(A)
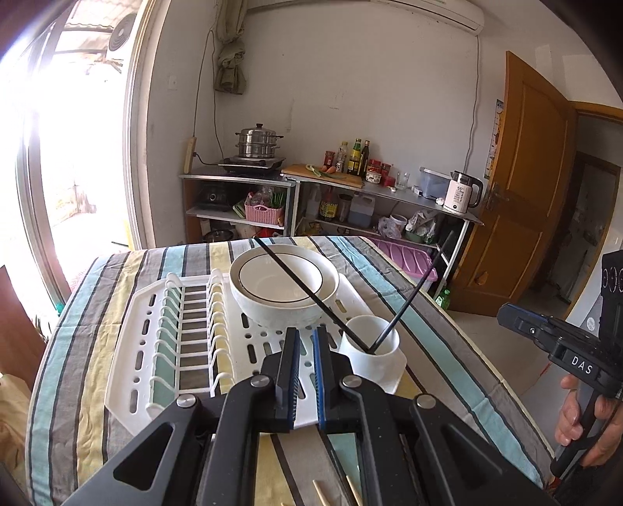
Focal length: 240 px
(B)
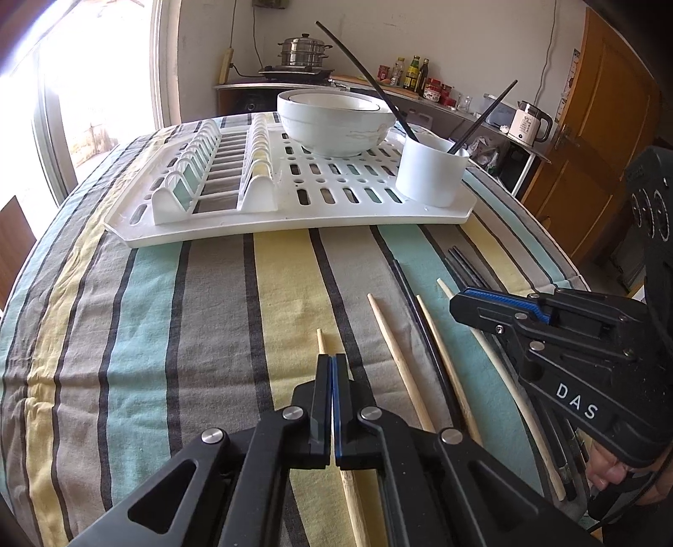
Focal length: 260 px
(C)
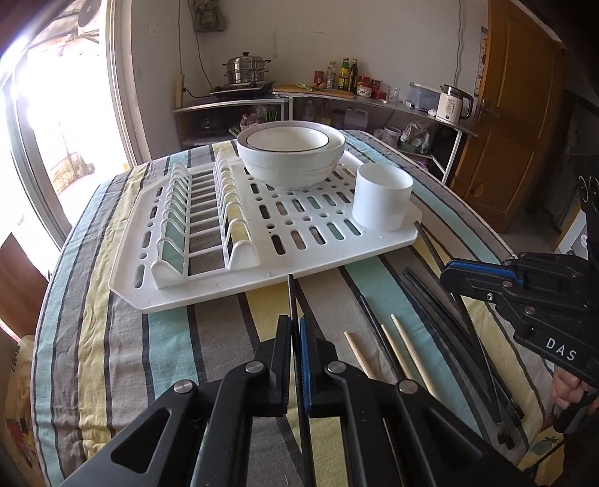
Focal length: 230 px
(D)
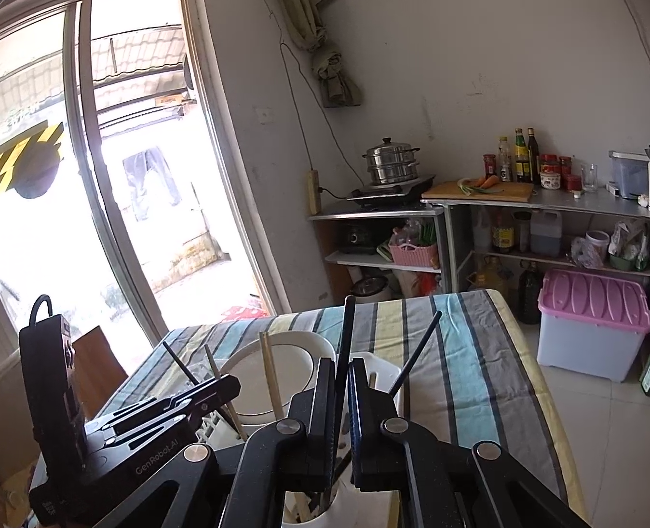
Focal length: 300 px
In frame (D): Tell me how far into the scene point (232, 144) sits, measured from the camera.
Around 1304 mm.

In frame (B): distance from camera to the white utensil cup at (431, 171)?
Its depth is about 212 mm.

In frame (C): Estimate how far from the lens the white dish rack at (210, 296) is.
194 mm, roughly.

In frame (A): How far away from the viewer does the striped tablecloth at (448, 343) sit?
Depth: 361 mm.

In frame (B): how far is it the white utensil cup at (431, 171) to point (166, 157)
I get 337 mm.

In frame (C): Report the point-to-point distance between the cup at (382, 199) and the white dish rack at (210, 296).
Just about 199 mm.

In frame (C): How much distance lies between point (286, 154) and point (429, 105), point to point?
That's roughly 1452 mm.

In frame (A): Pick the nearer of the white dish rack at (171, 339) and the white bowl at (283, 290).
Going with the white dish rack.

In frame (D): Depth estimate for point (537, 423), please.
That's 222 mm.

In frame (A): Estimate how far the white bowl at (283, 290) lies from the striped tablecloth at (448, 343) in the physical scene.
That's roughly 302 mm.

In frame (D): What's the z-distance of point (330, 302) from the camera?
I'd estimate 1788 mm.

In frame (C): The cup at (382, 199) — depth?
Somewhere near 230 mm.

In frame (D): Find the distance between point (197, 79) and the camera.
The camera is 1189 mm from point (197, 79).

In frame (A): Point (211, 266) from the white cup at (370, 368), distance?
Roughly 358 mm in a straight line.

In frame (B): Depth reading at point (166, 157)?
Around 266 mm.

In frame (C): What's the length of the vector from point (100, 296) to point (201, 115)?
My estimate is 1495 mm.

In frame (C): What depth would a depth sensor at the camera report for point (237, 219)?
225 mm from the camera.

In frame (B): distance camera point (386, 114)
Looks like 236 mm.

